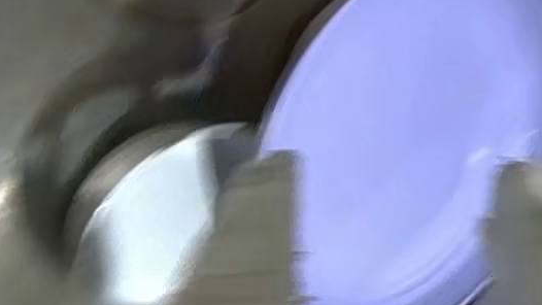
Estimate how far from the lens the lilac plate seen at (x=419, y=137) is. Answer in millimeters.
350 mm
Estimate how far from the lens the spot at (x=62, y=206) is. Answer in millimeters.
302 mm
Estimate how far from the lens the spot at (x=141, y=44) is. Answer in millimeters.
307 mm
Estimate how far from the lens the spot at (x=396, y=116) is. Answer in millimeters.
339 mm
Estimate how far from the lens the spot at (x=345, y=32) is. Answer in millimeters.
308 mm
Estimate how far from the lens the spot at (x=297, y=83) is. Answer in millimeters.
305 mm
